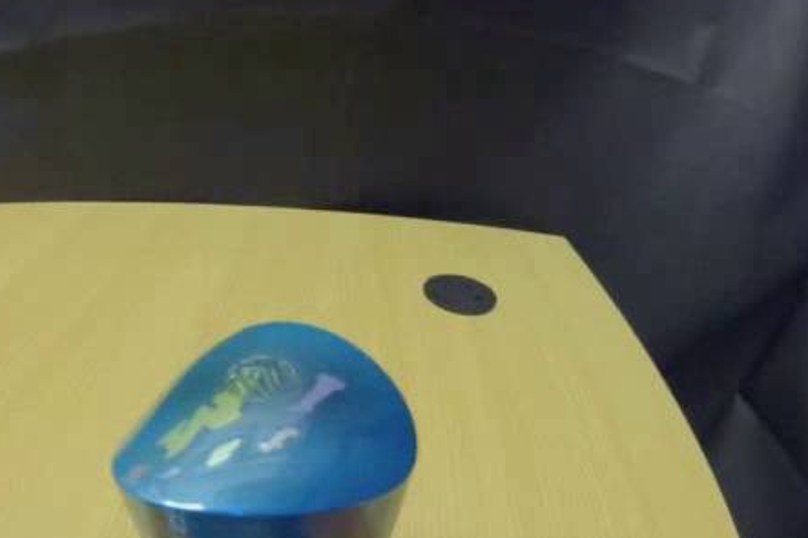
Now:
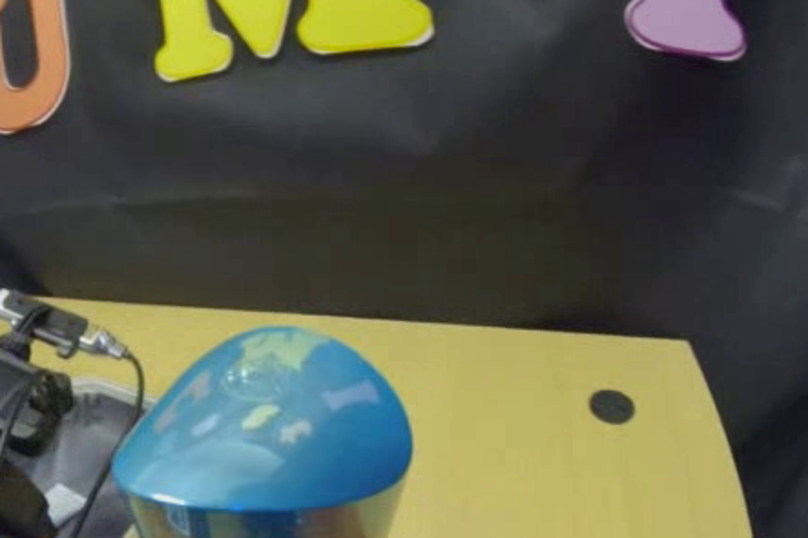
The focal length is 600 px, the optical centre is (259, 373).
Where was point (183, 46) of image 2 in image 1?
out of view
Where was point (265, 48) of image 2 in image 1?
out of view
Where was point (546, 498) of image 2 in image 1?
hidden
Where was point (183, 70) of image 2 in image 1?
out of view
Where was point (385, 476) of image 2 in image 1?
on the gripper
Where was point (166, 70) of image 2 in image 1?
out of view
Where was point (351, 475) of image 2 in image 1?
on the gripper
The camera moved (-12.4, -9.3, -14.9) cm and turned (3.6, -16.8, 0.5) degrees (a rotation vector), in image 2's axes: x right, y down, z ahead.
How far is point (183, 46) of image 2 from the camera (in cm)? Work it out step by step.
In image 1: out of view, so can't triangulate
Depth by eye ≈ 68.9 cm
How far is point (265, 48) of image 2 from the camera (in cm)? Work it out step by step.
In image 1: out of view, so can't triangulate
Depth by eye ≈ 65.3 cm
